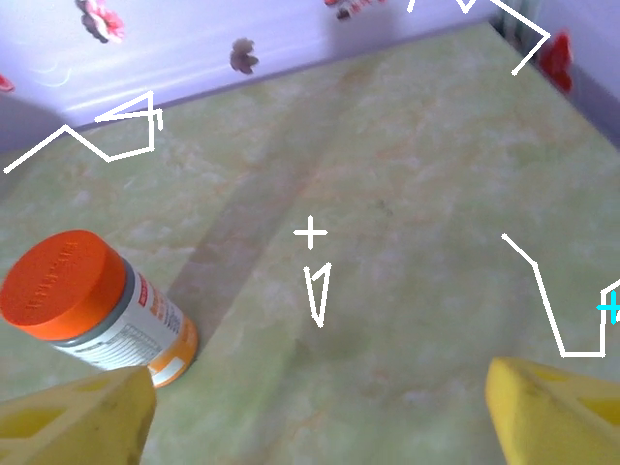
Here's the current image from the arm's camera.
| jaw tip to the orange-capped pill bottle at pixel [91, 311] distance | 13 cm |
